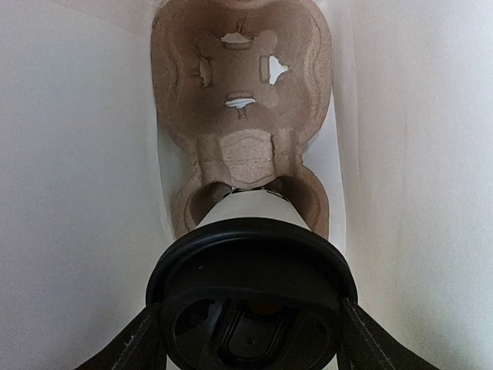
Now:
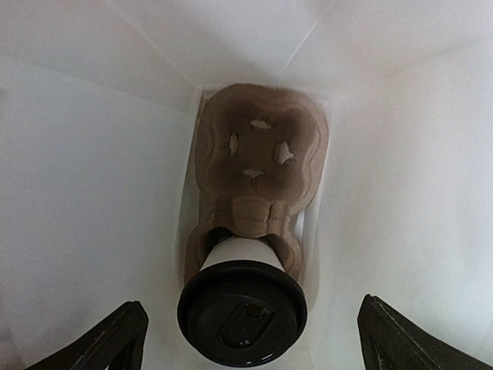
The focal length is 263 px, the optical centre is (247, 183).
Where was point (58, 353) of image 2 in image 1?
on the gripper
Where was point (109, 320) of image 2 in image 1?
on the gripper
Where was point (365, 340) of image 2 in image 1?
on the gripper
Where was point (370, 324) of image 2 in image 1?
on the gripper
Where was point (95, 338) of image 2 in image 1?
on the gripper
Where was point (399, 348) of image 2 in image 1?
on the gripper
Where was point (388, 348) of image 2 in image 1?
on the gripper
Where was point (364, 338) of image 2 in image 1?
on the gripper
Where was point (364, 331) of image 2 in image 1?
on the gripper
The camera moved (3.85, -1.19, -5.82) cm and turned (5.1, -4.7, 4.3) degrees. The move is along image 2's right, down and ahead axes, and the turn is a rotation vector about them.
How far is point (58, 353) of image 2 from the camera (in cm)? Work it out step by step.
In image 1: it moves with the camera, so can't triangulate
Estimated depth ≈ 5.2 cm
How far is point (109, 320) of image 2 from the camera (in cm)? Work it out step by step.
In image 1: it moves with the camera, so can't triangulate
Estimated depth ≈ 7.5 cm
